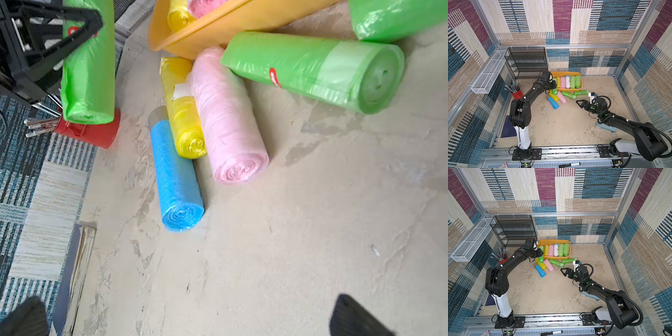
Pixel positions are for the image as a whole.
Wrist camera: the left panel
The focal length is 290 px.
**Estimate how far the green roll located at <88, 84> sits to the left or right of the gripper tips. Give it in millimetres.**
Probably 91 mm to the left.

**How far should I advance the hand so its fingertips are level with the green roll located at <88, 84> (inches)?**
About 7.7 in along the axis.

